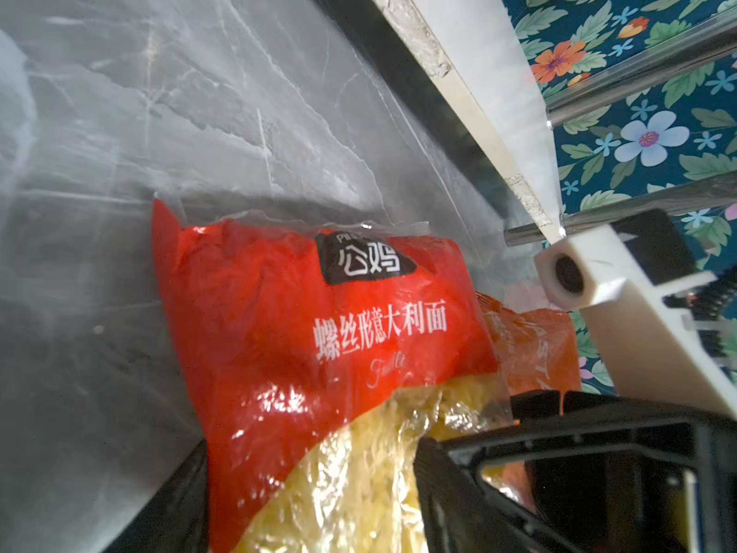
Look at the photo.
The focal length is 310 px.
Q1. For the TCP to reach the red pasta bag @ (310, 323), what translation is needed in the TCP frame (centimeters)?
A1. left by 0.5 centimeters, up by 2.6 centimeters and forward by 2.8 centimeters

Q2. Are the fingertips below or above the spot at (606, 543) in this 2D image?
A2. above

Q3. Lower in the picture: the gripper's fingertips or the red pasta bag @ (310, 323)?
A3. the gripper's fingertips

